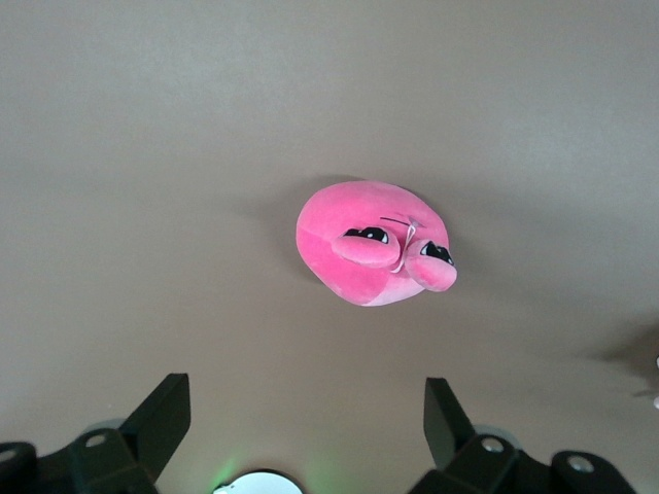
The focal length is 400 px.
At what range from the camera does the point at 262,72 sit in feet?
1.620

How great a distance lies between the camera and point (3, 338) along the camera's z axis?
0.622 meters

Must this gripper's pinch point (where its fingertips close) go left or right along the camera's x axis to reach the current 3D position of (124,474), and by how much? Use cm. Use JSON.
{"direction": "left", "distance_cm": 3.6}

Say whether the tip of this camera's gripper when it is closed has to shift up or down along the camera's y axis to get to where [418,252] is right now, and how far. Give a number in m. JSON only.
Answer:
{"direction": "up", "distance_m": 0.061}

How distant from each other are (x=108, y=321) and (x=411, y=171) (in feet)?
1.646

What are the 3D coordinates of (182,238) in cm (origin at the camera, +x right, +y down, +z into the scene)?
(-21.1, -1.9, 56.2)

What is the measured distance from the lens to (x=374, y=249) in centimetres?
36.7

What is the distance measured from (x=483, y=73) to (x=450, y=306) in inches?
12.32

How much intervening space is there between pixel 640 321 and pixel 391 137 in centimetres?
45.4

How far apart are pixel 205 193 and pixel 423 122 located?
303 mm

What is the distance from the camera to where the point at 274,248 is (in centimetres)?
56.3

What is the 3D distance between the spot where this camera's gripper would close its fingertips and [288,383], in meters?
0.491

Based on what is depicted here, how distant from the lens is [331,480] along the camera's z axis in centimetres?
68.6

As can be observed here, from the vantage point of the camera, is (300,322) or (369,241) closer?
(369,241)

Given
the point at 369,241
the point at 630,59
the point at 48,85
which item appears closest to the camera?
the point at 369,241

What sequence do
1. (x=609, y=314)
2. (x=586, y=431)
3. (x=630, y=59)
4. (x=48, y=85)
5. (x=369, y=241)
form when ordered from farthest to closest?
1. (x=586, y=431)
2. (x=609, y=314)
3. (x=48, y=85)
4. (x=630, y=59)
5. (x=369, y=241)

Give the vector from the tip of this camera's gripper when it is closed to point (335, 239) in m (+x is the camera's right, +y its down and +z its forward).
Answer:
(0.013, -0.074, 0.228)

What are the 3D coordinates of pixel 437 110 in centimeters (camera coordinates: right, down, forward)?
(13.2, -17.7, 50.0)

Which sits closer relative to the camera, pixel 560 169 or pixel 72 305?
pixel 560 169

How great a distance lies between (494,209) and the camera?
21.09 inches

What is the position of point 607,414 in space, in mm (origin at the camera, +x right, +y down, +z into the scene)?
(435, 258, 626)

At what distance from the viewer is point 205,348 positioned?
615 mm

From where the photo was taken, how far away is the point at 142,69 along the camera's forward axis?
497mm

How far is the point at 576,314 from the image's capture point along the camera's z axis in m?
0.577

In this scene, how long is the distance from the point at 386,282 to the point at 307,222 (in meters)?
0.118

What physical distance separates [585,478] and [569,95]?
0.525m

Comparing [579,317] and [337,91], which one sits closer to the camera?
[337,91]
